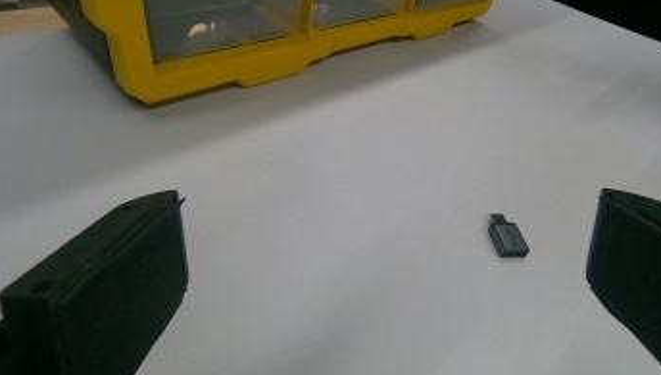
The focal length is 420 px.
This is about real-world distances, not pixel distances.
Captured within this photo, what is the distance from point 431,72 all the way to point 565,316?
0.229 meters

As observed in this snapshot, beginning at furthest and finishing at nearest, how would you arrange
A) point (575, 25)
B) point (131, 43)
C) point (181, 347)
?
point (575, 25), point (131, 43), point (181, 347)

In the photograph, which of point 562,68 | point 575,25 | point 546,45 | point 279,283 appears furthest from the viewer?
point 575,25

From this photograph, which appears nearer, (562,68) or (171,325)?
(171,325)

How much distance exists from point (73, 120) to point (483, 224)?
23.9 cm

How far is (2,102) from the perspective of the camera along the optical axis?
246 millimetres

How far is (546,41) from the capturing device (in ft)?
1.463

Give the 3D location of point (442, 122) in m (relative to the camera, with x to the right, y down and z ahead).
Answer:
(0.081, -0.047, 0.296)

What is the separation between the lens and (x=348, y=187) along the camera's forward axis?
0.232 meters

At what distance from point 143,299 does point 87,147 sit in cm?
18.9

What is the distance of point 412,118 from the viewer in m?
0.293

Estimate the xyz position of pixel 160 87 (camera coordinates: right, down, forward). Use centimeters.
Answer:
(-10.0, -5.9, 24.7)

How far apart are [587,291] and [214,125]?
0.728ft

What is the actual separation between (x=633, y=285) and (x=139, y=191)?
0.201 metres

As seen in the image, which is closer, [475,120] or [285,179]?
[285,179]

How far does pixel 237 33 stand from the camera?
10.91 inches

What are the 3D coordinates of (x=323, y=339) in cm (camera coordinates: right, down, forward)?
(-0.3, 5.9, 16.5)

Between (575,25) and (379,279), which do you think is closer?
(379,279)

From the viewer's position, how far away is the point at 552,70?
39.0 cm

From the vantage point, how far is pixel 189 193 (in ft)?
0.698

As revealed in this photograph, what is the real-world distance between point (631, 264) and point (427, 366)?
0.331 feet

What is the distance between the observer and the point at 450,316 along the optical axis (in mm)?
180

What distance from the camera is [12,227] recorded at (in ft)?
0.603
